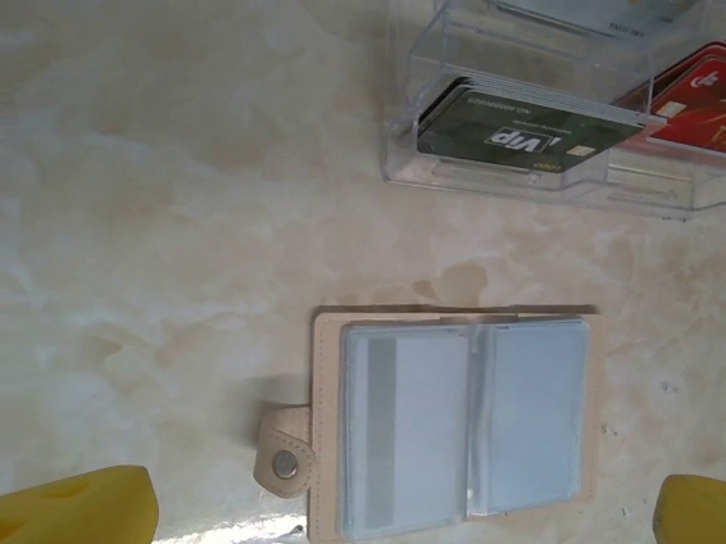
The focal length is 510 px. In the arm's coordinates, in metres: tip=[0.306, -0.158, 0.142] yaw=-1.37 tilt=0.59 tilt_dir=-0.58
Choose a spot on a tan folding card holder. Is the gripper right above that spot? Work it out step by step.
Tan folding card holder: at (449, 430)
Spot straight below the gripper: (274, 379)
Gap right in the image ≈ 0.079 m
Gap up in the image ≈ -0.028 m
Image right, in the arm's axes = (cos(yaw), sin(yaw)) = (cos(-1.37), sin(-1.37)) = (0.199, -0.980)
Image up, in the arm's axes = (-sin(yaw), cos(yaw)) = (0.980, 0.199)
Move = gap right × image right + gap up × image up = 0.079 × (0.199, -0.980) + (-0.028) × (0.980, 0.199) = (-0.012, -0.083) m
Target = tip + move = (0.306, -0.158) + (-0.012, -0.083) = (0.294, -0.241) m
Length of the move = √((-0.012)² + (-0.083)²) = 0.084 m
Lined up (within 0.02 m)? 0.084 ≥ 0.02, so no
